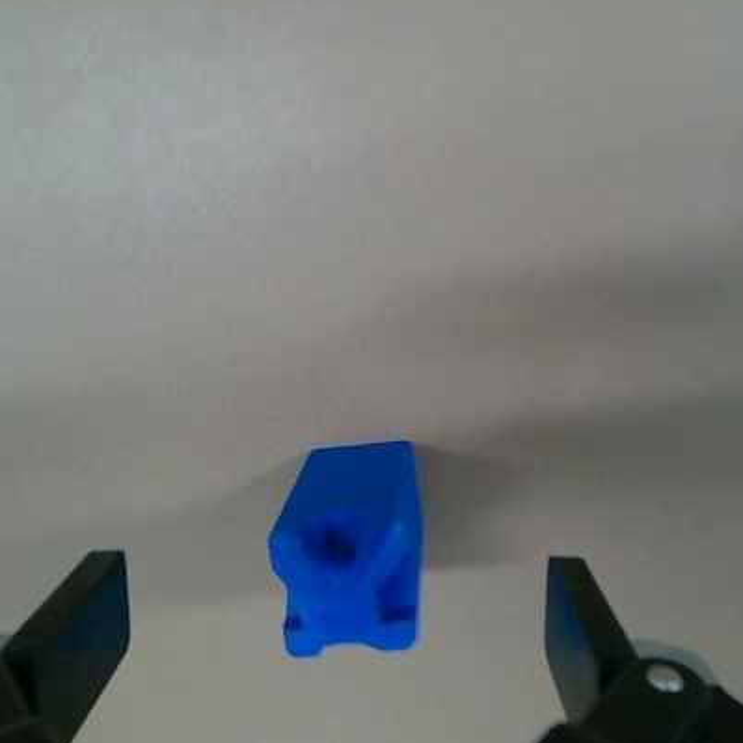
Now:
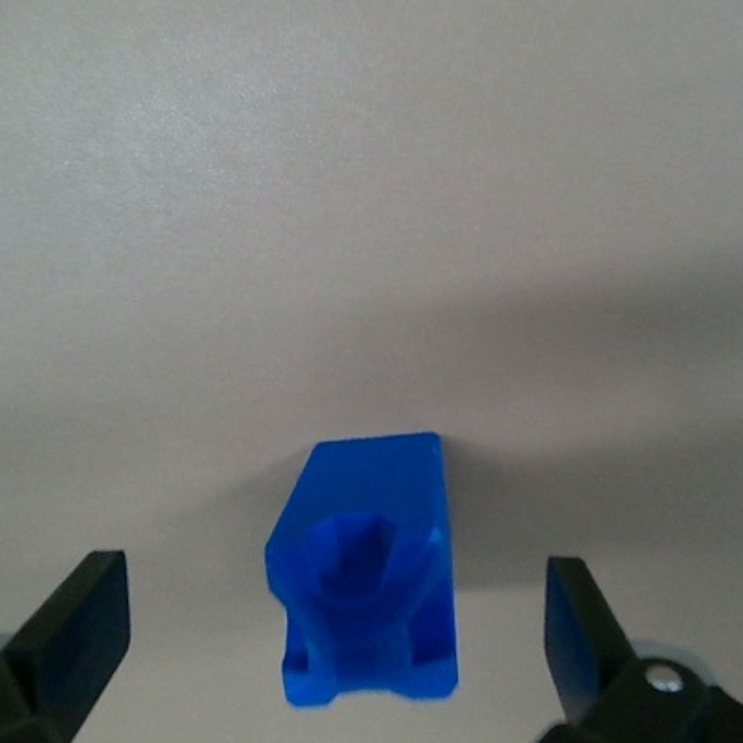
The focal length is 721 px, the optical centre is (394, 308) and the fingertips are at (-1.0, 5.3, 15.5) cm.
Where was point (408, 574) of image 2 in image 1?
[378, 557]
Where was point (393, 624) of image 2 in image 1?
[366, 594]
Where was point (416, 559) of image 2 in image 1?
[384, 546]
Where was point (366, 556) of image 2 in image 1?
[346, 543]
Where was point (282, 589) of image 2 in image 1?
[281, 569]
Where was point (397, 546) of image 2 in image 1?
[370, 537]
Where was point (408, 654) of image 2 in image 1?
[378, 616]
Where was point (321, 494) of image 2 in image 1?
[313, 494]
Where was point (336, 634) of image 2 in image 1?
[323, 602]
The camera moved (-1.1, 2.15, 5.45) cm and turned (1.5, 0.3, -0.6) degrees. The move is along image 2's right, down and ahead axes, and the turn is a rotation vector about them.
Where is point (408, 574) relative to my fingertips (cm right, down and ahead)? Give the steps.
Same point in image 1: (378, 557)
Lens distortion: small
With the camera's turn undone = (378, 557) rotated by (-1.5, -0.3, 0.6) degrees = (371, 578)
Parallax in x = 371 − 408 = -37 px
Pixels from centre = 371 − 394 = -23 px
Depth = (focal length × move right − pixels from centre × move ahead) ÷ parallax = (721 × (-1.1) − (-23) × 5.45) ÷ (-37) = (-793.1 − (-125.35)) ÷ (-37) = -667.75 ÷ (-37) = 18.0 cm
Right of the camera = (x − centre x) × depth ÷ focal length = (408 − 394) × 18.0 ÷ 721 = 0.3 cm
Down from the camera = (y − centre y) × depth ÷ focal length = (574 − 308) × 18.0 ÷ 721 = 6.6 cm
From the fingertips = (right, down, depth) − fingertips = (0.3, 6.6, 18.0) − (-1.0, 5.3, 15.5) = (1.3, 1.3, 2.5) cm
Between the fingers? no
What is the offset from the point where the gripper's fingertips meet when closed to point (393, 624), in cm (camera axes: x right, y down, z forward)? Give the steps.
Same point in image 1: (366, 594)
Lens distortion: small
With the camera's turn undone = (366, 594) rotated by (-1.5, -0.3, 0.6) degrees = (359, 616)
Parallax in x = 359 − 393 = -34 px
Pixels from centre = 359 − 394 = -35 px
Depth = (focal length × move right − pixels from centre × move ahead) ÷ parallax = (721 × (-1.1) − (-35) × 5.45) ÷ (-34) = (-793.1 − (-190.75)) ÷ (-34) = -602.35 ÷ (-34) = 17.7 cm
Right of the camera = (x − centre x) × depth ÷ focal length = (393 − 394) × 17.7 ÷ 721 = 0.0 cm
Down from the camera = (y − centre y) × depth ÷ focal length = (624 − 308) × 17.7 ÷ 721 = 7.8 cm
From the fingertips = (right, down, depth) − fingertips = (0.0, 7.8, 17.7) − (-1.0, 5.3, 15.5) = (1.0, 2.5, 2.2) cm
Between the fingers? no
